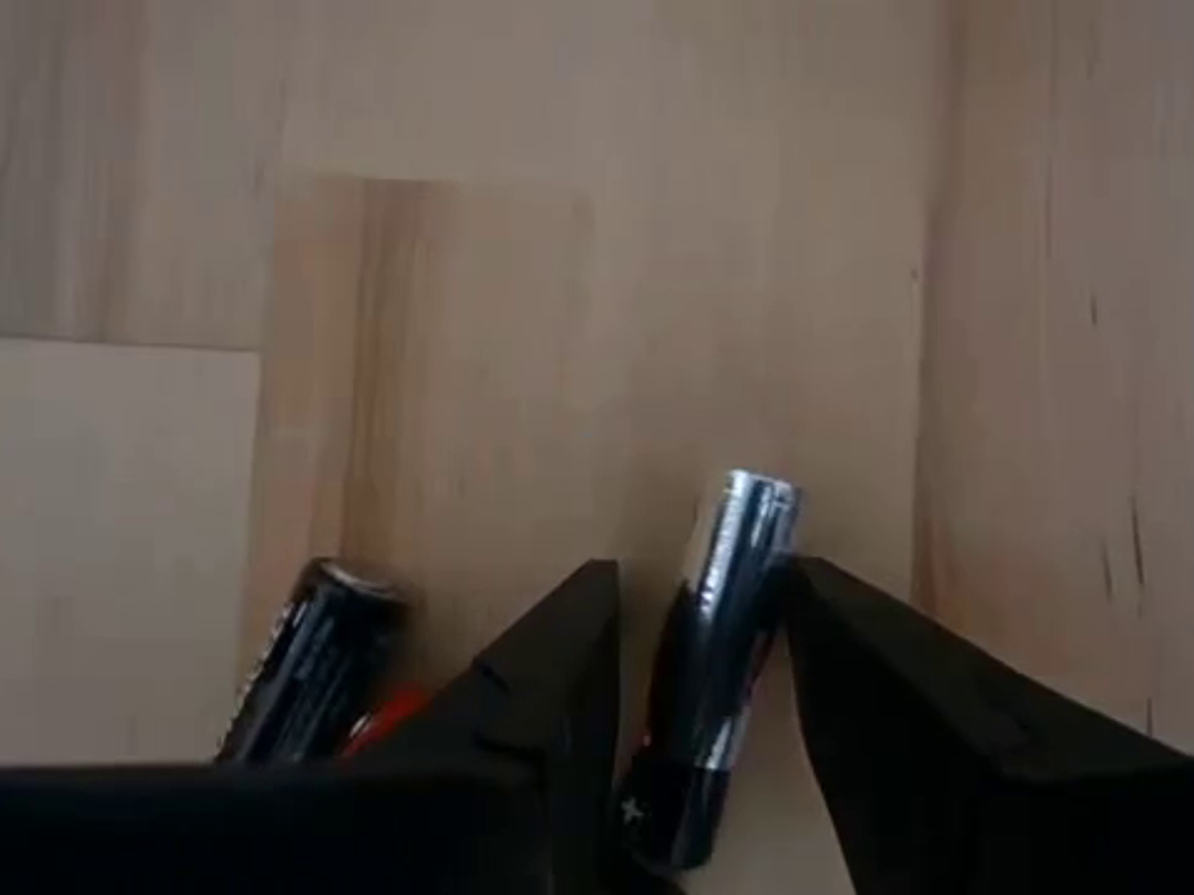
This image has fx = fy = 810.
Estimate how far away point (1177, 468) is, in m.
0.111
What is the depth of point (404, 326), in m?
0.113
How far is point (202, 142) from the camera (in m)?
0.115
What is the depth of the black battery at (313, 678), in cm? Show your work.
Actual size ≈ 1.5 cm
Endpoints: (264, 655), (369, 705)
Size in pixels = √((369 - 264)² + (705 - 655)²) = 116 px
Distance from the camera = focal length × actual size / size in pixels = 810 × 1.5 / 116 = 10.5 cm
